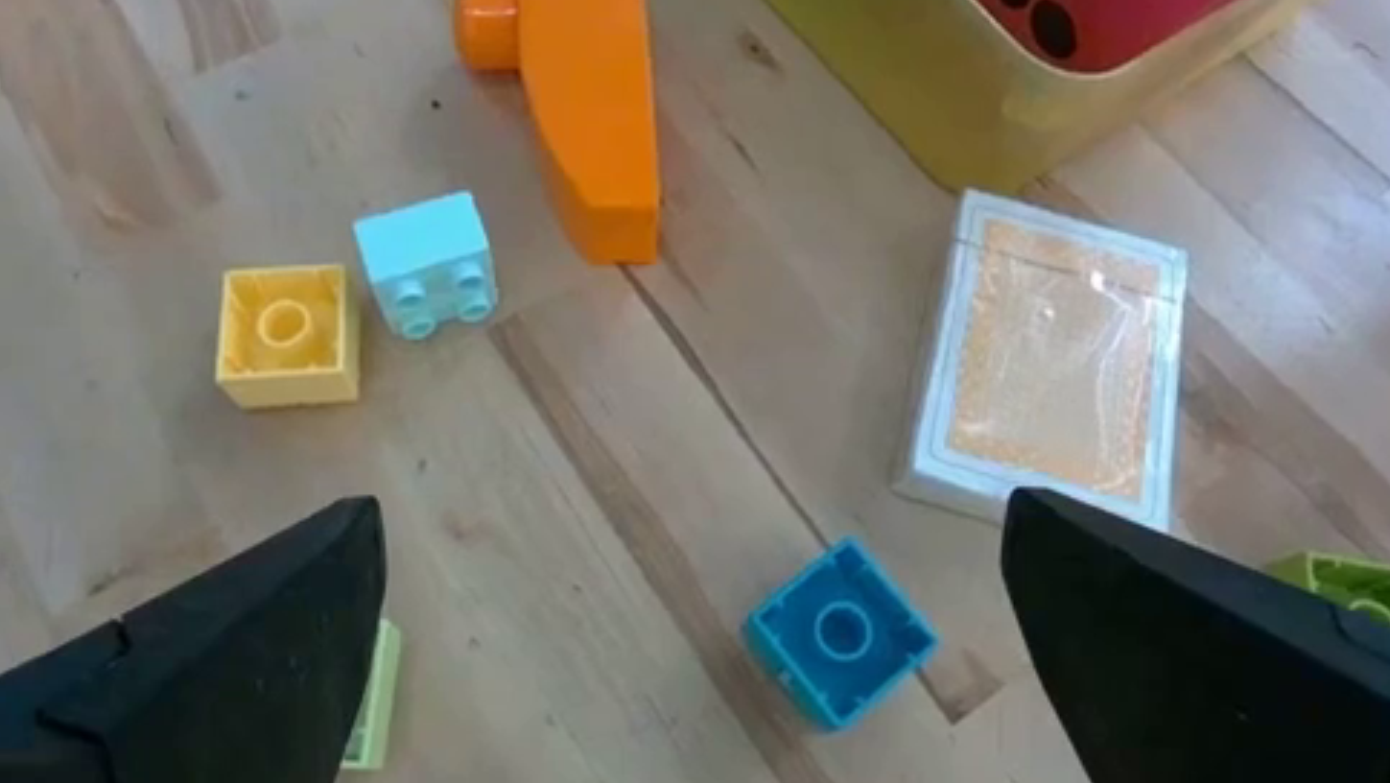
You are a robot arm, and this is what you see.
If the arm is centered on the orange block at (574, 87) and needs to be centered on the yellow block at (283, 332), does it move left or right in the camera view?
left

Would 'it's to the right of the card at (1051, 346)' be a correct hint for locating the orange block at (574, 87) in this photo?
no

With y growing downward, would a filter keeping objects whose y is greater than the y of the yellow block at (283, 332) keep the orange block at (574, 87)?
no

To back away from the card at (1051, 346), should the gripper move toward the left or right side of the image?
left

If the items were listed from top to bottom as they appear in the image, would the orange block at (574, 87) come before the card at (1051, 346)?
yes

